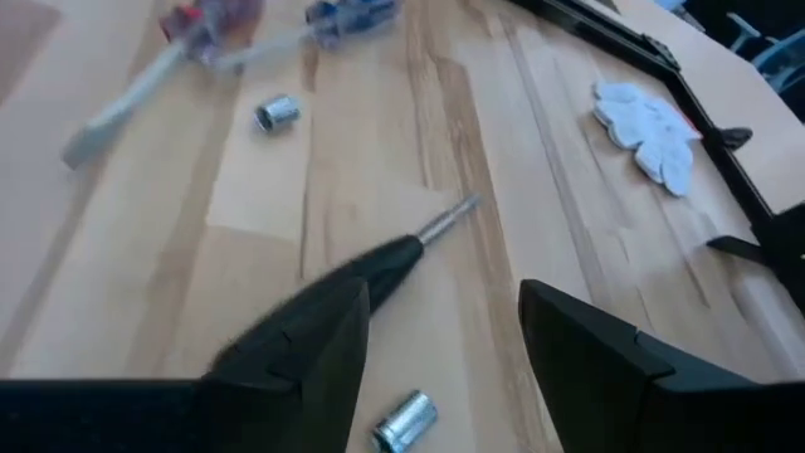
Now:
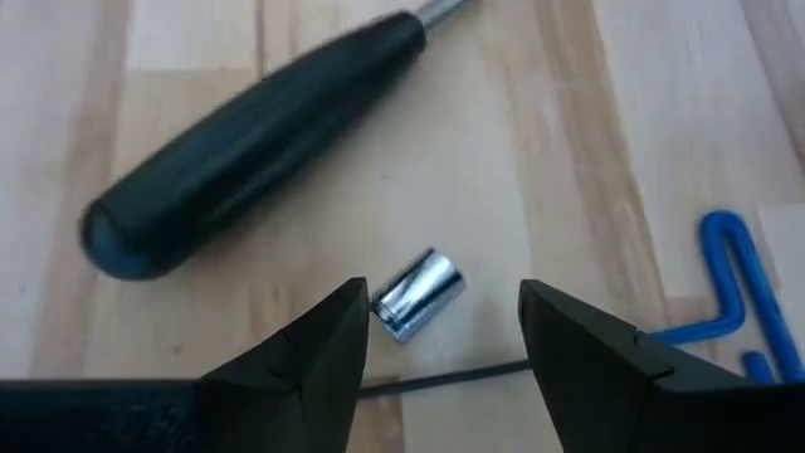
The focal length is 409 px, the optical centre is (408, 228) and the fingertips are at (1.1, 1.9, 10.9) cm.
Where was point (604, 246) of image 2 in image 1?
[512, 401]
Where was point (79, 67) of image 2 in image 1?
[170, 214]
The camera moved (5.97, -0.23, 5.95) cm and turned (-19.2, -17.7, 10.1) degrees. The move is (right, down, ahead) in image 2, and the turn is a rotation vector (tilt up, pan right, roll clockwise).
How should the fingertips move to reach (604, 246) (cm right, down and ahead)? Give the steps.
Same point in image 1: (512, 401)
Lens distortion: small
Without the rotation = (512, 401) rotated by (19.2, 17.7, -10.1) degrees = (669, 234)
Parallax in x = 669 - 604 = 65 px
Pixels from centre = 669 - 408 = 261 px
Depth = (focal length * move right - pixels from centre * move ahead) / parallax = (409 * 5.97 - 261 * 5.95) / 65 = (2441.73 - 1552.95) / 65 = 888.78 / 65 = 13.7 cm
Right of the camera = (x - centre x) * depth / focal length = (604 - 408) * 13.7 / 409 = 6.6 cm
Down from the camera = (y - centre y) * depth / focal length = (246 - 228) * 13.7 / 409 = 0.6 cm
Offset = (right, down, depth) - fingertips = (6.6, 0.6, 13.7) - (1.1, 1.9, 10.9) = (5.5, -1.3, 2.8) cm
Would closing now pinch that exact spot? no
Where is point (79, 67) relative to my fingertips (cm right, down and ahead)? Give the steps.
Same point in image 1: (170, 214)
Lens distortion: small
Without the rotation = (170, 214) rotated by (19.2, 17.7, -10.1) degrees = (300, 110)
Parallax in x = 300 - 79 = 221 px
Pixels from centre = 300 - 408 = -108 px
Depth = (focal length * move right - pixels from centre * move ahead) / parallax = (409 * 5.97 - (-108) * 5.95) / 221 = (2441.73 - (-642.6)) / 221 = 3084.33 / 221 = 14.0 cm
Right of the camera = (x - centre x) * depth / focal length = (79 - 408) * 14.0 / 409 = -11.3 cm
Down from the camera = (y - centre y) * depth / focal length = (67 - 228) * 14.0 / 409 = -5.5 cm
Offset = (right, down, depth) - fingertips = (-11.3, -5.5, 14.0) - (1.1, 1.9, 10.9) = (-12.4, -7.4, 3.1) cm
Would closing now pinch that exact spot? no
